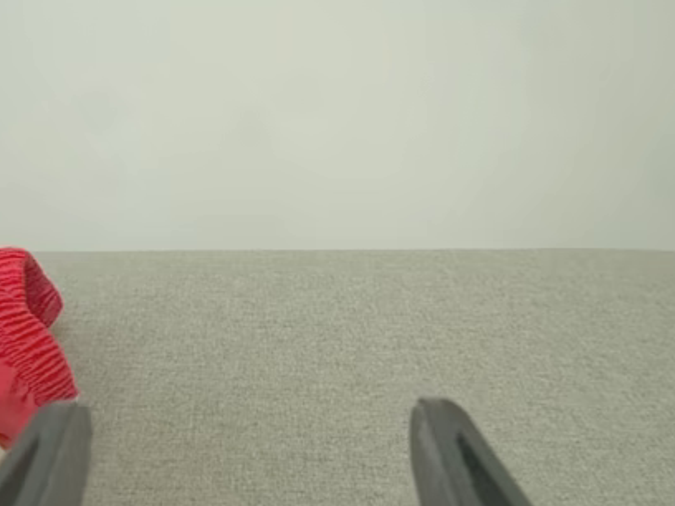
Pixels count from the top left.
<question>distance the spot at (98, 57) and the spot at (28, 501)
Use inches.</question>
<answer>20 inches</answer>
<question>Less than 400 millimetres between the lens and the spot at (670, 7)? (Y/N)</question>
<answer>N</answer>
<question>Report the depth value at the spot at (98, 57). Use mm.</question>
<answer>Roughly 551 millimetres from the viewpoint.</answer>
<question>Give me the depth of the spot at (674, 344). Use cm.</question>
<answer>Depth: 37 centimetres.</answer>
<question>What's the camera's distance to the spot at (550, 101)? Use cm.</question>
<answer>That's 58 centimetres.</answer>
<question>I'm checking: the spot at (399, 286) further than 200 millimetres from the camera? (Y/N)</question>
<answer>Y</answer>
